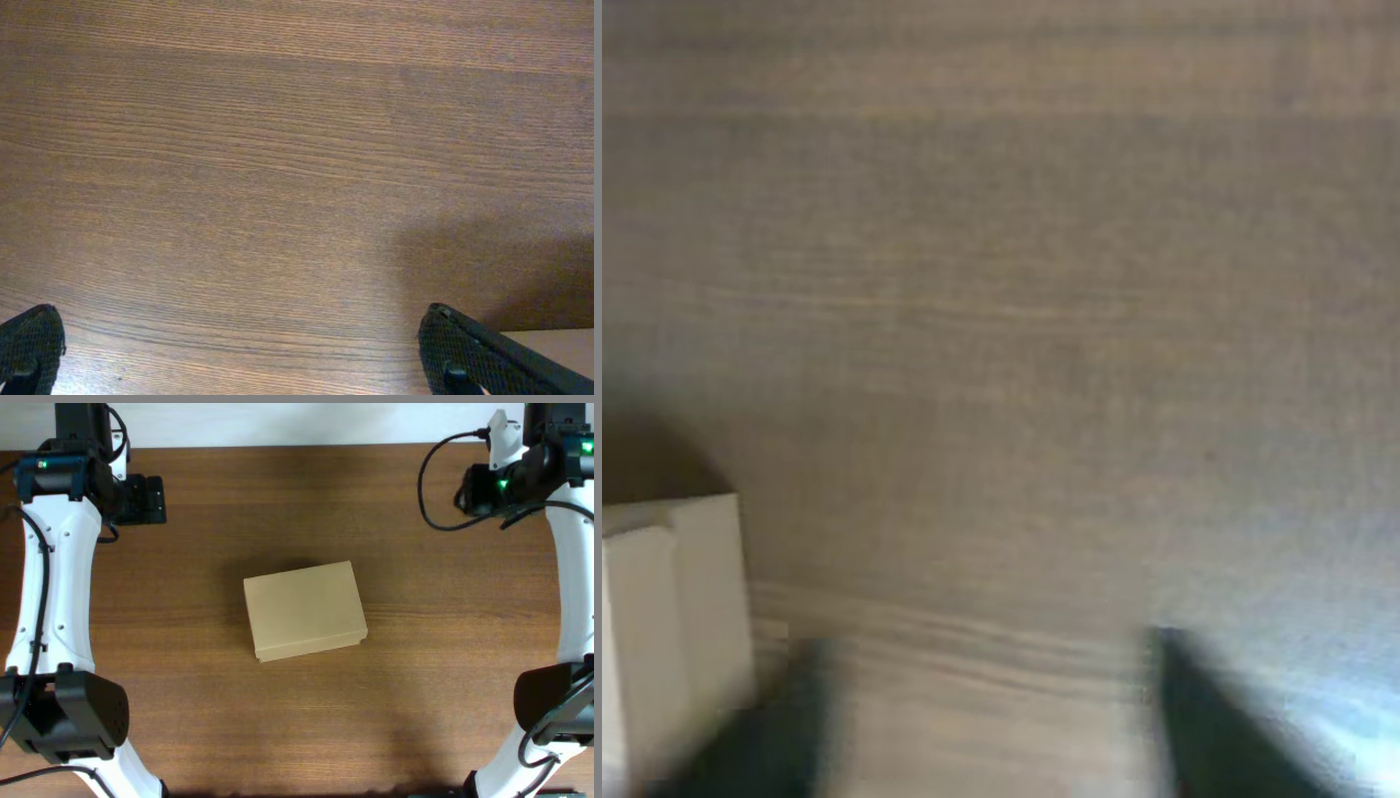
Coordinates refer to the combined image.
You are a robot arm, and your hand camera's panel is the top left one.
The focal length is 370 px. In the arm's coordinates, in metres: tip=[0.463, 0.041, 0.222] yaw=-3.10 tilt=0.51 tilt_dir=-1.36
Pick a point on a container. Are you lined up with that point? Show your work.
Container: at (562, 346)
Where the gripper would land: (268, 242)
Gap right in the picture ≈ 0.244 m
Gap up in the picture ≈ -0.082 m
Picture right, in the arm's axes = (cos(yaw), sin(yaw)) = (cos(-3.10), sin(-3.10)) = (-0.999, -0.042)
Picture up, in the arm's axes = (-sin(yaw), cos(yaw)) = (0.042, -0.999)
Move = gap right * picture right + gap up * picture up = 0.244 * (-0.999, -0.042) + (-0.082) * (0.042, -0.999) = (-0.247, 0.072) m
New position = tip + move = (0.463, 0.041) + (-0.247, 0.072) = (0.216, 0.113) m
Distance to move = sqrt((-0.247)^2 + 0.072^2) = 0.257 m
Lined up (within 0.02 m)? 0.257 >= 0.02, so no
